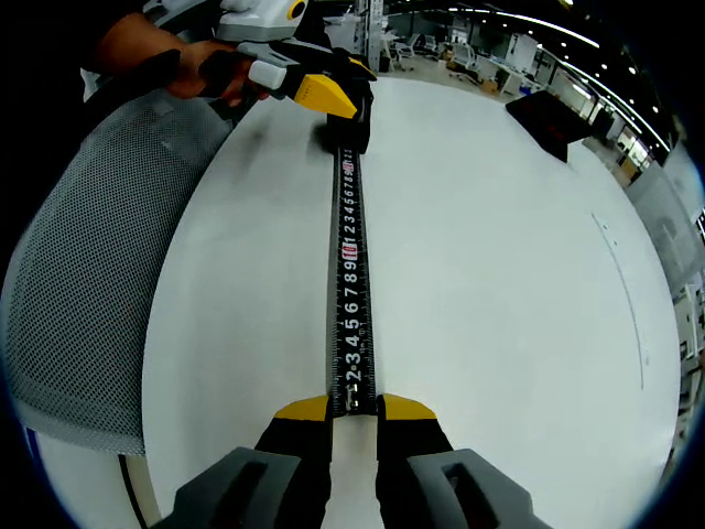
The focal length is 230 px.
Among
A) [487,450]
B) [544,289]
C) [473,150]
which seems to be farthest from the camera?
[473,150]

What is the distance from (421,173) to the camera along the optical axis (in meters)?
0.210

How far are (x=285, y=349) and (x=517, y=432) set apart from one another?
0.566 ft

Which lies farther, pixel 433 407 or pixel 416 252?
pixel 416 252

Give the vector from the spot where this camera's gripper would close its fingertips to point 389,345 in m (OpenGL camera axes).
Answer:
(0.017, 0.022, -0.014)

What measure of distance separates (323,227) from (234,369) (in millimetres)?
123

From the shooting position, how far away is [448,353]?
13.6 centimetres

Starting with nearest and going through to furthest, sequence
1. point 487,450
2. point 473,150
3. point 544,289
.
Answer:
point 487,450, point 544,289, point 473,150

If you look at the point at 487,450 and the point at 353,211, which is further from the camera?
the point at 353,211

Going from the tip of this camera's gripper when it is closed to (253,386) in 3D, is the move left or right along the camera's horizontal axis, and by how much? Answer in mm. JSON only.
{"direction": "left", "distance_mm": 67}

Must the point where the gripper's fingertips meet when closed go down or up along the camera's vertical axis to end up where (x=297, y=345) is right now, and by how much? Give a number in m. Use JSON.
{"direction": "up", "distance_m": 0.022}

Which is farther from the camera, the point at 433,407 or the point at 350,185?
the point at 350,185

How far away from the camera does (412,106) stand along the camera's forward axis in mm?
292

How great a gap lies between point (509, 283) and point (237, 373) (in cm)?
21.0

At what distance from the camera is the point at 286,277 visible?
0.159 m

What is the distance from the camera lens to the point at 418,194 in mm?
196

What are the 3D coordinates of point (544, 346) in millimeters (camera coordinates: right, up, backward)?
(151, -52, -135)

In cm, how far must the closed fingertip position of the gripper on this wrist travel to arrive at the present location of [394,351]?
3.1

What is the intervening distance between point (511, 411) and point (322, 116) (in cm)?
39.2

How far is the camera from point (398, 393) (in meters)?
0.126

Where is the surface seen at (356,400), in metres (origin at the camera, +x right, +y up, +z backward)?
(0.001, -0.058, -0.104)

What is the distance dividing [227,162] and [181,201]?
0.073 m

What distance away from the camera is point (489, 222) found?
0.185 m

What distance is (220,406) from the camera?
0.118 meters

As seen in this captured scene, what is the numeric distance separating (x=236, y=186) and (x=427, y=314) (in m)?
0.214

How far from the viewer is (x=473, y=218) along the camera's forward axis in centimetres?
18.5

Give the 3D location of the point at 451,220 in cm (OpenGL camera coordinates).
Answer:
(8.2, 5.2, -18.3)
